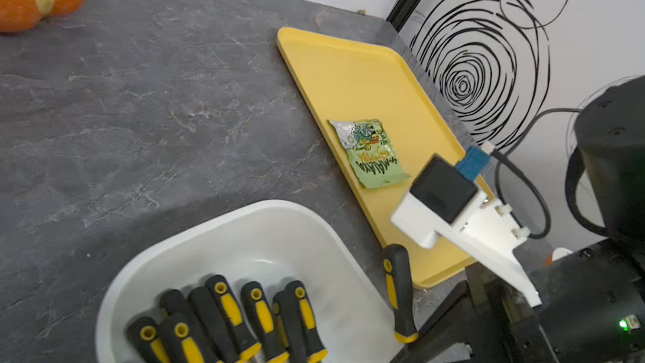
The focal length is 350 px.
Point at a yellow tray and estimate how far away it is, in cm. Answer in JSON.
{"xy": [355, 79], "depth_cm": 53.8}
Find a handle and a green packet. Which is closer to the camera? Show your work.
Handle: pixel (252, 296), depth: about 26.5 cm
Green packet: pixel (361, 136), depth: about 46.0 cm
Depths: 26.5 < 46.0
Closer to the camera: handle
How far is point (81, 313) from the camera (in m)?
0.220
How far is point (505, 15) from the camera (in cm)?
66.0
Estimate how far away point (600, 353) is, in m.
0.183
